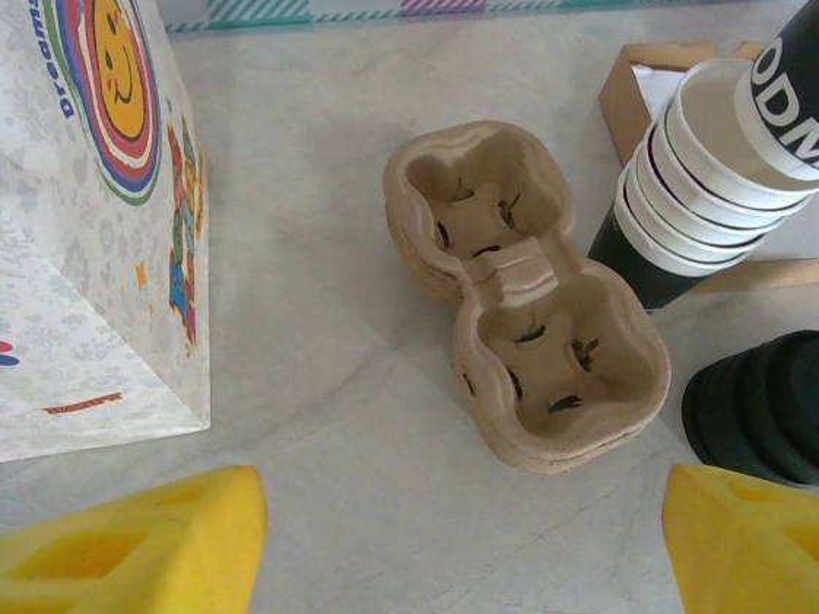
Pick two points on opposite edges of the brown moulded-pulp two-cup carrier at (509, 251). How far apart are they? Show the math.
True size ≈ 21.8 cm
Edges: (453, 127), (601, 452)
Size in the image = sqrt((601 - 453)^2 + (452 - 127)^2) = 357 px
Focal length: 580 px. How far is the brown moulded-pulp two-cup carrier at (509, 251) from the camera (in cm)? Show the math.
Depth = focal length * true size / size in the image = 580 * 21.8 / 357 = 35.4 cm
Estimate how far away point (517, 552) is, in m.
0.338
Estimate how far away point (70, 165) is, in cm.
18.0
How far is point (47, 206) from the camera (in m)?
0.164
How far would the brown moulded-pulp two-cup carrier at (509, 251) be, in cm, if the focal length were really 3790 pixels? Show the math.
Depth = focal length * true size / size in the image = 3790 * 21.8 / 357 = 231.4 cm
